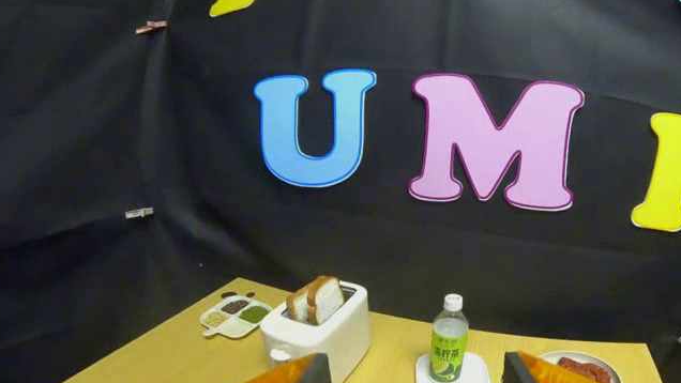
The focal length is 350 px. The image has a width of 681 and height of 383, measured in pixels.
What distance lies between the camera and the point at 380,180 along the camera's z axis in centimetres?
78.7

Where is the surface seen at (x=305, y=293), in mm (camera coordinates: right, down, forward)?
(-67, 203, 594)

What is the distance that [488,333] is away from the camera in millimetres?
683

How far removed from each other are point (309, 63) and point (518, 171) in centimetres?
55.8

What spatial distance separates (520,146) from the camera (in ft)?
2.079

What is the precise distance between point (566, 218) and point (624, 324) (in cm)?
37.8

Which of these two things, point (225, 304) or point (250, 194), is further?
point (250, 194)

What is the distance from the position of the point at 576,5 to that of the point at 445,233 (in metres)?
0.660

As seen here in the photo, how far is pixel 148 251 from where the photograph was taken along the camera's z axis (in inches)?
44.12

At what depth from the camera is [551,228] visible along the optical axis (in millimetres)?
637

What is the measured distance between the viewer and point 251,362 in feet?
2.103

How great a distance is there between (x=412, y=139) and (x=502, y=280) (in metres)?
0.420

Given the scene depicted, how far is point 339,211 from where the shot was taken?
85.2 centimetres

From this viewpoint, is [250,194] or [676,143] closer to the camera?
[676,143]

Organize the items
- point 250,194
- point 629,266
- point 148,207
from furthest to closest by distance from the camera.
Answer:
point 148,207 → point 250,194 → point 629,266

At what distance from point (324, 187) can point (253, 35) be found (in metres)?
0.524

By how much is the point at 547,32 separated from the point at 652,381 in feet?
2.804

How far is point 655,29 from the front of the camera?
433 mm

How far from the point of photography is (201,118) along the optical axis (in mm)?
994

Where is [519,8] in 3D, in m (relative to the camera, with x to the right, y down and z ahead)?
(0.336, -0.455, 0.566)

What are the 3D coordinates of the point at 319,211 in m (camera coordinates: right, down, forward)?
(-0.053, 0.055, 0.878)

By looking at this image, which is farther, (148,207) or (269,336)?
(148,207)

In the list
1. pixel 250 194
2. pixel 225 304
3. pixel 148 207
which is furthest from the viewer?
pixel 148 207
